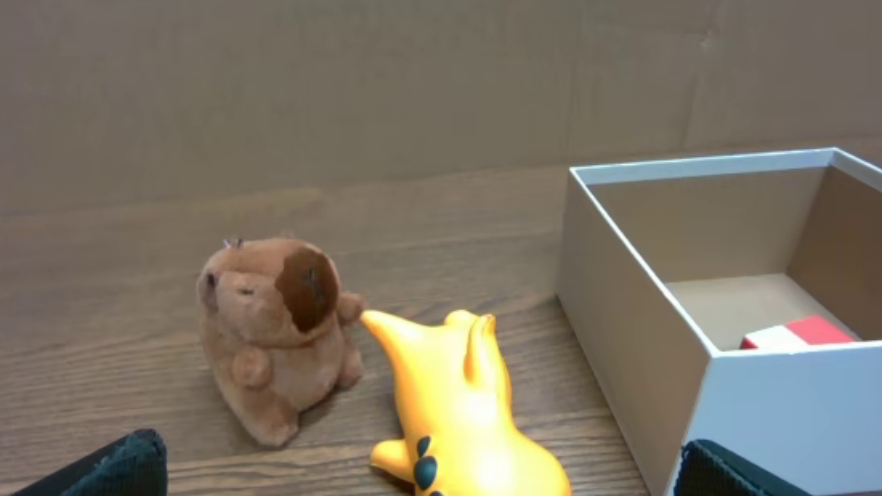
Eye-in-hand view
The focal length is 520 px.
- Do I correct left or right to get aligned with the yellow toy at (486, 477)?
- Hmm, right.
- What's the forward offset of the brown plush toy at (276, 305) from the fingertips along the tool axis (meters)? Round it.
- The brown plush toy at (276, 305) is 0.15 m ahead.
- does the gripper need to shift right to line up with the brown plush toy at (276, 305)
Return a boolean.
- false
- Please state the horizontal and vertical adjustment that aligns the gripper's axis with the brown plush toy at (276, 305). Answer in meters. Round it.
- To line the gripper up with the brown plush toy at (276, 305) in its own frame, it should move 0.07 m to the left and 0.06 m down.
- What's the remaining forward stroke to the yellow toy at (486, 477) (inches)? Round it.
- 3 in ahead.
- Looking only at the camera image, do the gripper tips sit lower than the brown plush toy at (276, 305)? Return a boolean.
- True.
